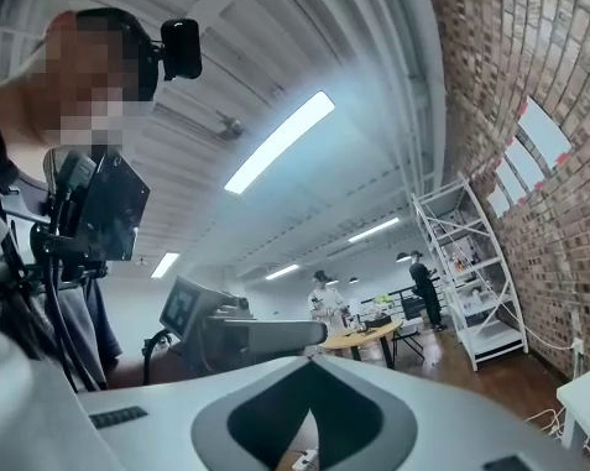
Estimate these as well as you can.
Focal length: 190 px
Estimate how far point (x=183, y=136) lies from point (x=313, y=262) in the physical scene. 3.57 m.
camera distance: point (x=403, y=132) less than point (x=401, y=296)? Yep.
distance from camera to point (x=313, y=262)? 4.43 m.
Estimate the distance from the camera to point (x=183, y=136). 1.71 m.
